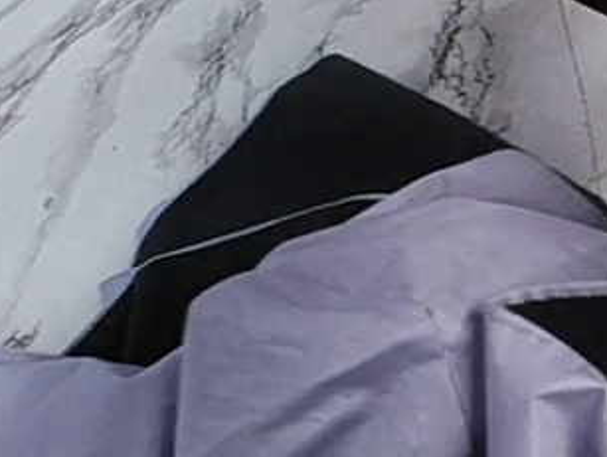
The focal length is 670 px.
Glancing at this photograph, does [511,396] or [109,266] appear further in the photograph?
[109,266]

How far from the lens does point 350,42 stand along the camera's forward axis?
253 millimetres

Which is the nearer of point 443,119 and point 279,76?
point 443,119

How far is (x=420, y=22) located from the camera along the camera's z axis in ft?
0.82

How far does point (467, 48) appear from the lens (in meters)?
0.23

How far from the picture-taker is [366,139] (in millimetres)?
210

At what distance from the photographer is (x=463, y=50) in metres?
0.23

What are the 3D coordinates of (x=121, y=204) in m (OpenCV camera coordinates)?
(-0.066, -0.009, 0.236)

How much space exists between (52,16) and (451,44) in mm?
226

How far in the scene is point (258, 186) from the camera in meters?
0.21

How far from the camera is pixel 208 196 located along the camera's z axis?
0.22 metres

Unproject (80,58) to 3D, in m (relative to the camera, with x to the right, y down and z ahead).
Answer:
(-0.109, -0.081, 0.305)

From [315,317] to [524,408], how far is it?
3.5 centimetres

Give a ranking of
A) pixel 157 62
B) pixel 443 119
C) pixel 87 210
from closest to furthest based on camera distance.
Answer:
pixel 443 119, pixel 87 210, pixel 157 62

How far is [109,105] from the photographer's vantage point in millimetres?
274

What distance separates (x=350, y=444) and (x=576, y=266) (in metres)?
0.05

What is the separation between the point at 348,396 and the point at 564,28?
0.619 feet

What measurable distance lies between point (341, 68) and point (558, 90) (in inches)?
3.10

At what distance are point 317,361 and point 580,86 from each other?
0.524ft

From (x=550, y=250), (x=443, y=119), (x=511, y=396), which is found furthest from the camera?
(x=443, y=119)

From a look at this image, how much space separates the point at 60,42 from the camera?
1.051 ft

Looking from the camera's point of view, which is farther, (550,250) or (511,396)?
(550,250)

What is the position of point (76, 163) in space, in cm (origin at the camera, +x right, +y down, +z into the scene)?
(-9.2, -2.6, 25.9)
